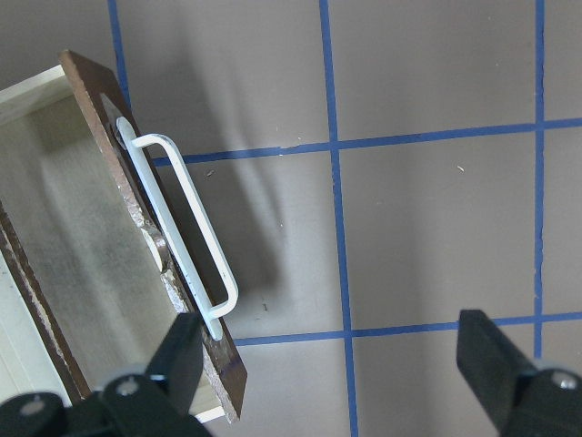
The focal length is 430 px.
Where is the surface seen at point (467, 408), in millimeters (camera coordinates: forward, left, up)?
(565, -226, -254)

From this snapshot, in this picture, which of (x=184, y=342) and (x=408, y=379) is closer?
(x=184, y=342)

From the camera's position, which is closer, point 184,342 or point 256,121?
point 184,342

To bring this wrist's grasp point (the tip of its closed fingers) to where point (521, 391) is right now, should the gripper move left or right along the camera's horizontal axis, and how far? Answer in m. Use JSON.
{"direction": "right", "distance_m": 0.044}

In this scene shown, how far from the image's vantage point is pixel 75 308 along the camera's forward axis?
1.521 feet

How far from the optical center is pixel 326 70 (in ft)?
1.598

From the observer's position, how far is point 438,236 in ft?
1.711

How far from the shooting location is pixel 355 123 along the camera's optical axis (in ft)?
1.632

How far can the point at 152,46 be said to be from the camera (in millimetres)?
485

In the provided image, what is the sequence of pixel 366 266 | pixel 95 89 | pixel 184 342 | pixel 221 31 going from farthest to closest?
pixel 366 266, pixel 221 31, pixel 95 89, pixel 184 342

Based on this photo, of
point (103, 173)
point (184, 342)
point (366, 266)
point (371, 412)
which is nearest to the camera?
point (184, 342)

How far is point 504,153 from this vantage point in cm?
50.2

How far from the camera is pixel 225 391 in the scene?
1.195 ft

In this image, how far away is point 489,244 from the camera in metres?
0.523

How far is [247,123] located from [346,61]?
134mm

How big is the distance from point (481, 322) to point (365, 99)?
15.65 inches

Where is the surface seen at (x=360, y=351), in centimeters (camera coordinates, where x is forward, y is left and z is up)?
(55.2, -8.1, -17.5)

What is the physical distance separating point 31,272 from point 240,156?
0.250 m

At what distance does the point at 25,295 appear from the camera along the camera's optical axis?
334mm

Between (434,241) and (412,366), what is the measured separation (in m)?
0.168

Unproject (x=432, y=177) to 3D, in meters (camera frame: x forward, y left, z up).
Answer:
(0.508, -0.160, 0.047)

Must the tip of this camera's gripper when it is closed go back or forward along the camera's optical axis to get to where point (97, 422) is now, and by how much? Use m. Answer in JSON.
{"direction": "back", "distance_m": 0.067}

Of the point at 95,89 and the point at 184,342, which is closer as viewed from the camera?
the point at 184,342

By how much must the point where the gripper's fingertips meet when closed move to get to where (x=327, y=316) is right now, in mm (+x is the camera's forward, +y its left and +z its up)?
(383, -26, -88)

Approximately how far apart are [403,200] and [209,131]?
0.804 ft

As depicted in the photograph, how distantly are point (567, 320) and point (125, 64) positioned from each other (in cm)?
62.5

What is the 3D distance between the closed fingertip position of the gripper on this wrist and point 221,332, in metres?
0.253
